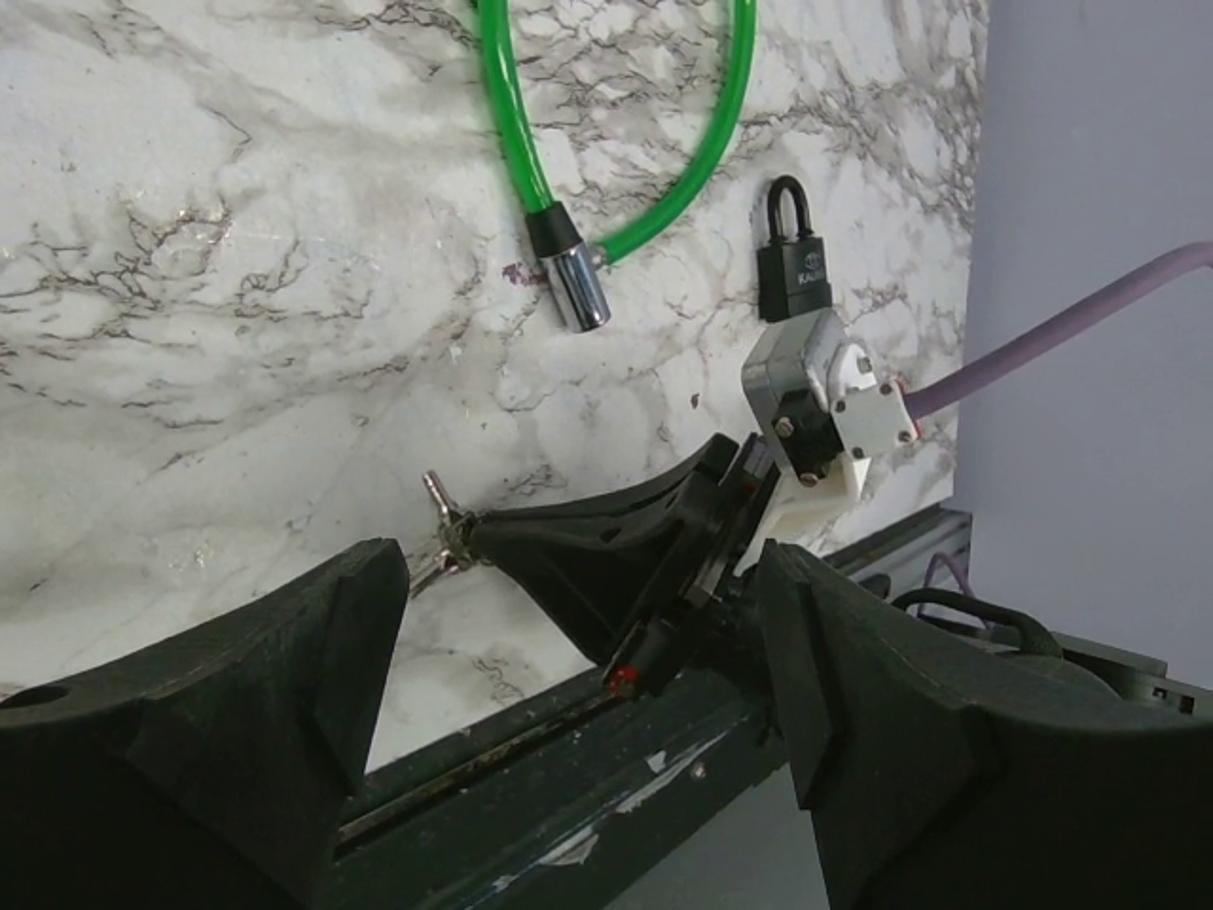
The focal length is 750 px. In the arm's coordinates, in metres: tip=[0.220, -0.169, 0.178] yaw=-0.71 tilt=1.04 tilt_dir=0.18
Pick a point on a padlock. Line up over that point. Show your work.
Padlock: at (796, 272)
Going straight down, the gripper lands at: (250, 472)
Gap right in the image ≈ 0.325 m
Gap up in the image ≈ 0.094 m
Image right, in the arm's axes = (cos(yaw), sin(yaw)) = (cos(-0.71), sin(-0.71)) = (0.758, -0.652)
Image up, in the arm's axes = (-sin(yaw), cos(yaw)) = (0.652, 0.758)
Move = gap right * image right + gap up * image up = 0.325 * (0.758, -0.652) + 0.094 * (0.652, 0.758) = (0.308, -0.141) m
New position = tip + move = (0.220, -0.169) + (0.308, -0.141) = (0.528, -0.310) m
Length of the move = sqrt(0.308^2 + (-0.141)^2) = 0.339 m
Lined up before moving (within 0.02 m)? 0.339 >= 0.02, so no
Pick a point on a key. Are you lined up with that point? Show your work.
Key: at (448, 537)
Going straight down, the gripper lands at: (250, 472)
Gap right in the image ≈ 0.083 m
Gap up in the image ≈ -0.038 m
Image right, in the arm's axes = (cos(yaw), sin(yaw)) = (cos(-0.71), sin(-0.71)) = (0.758, -0.652)
Image up, in the arm's axes = (-sin(yaw), cos(yaw)) = (0.652, 0.758)
Move = gap right * image right + gap up * image up = 0.083 * (0.758, -0.652) + (-0.038) * (0.652, 0.758) = (0.038, -0.083) m
New position = tip + move = (0.220, -0.169) + (0.038, -0.083) = (0.258, -0.252) m
Length of the move = sqrt(0.038^2 + (-0.083)^2) = 0.091 m
Lined up (within 0.02 m)? 0.091 >= 0.02, so no
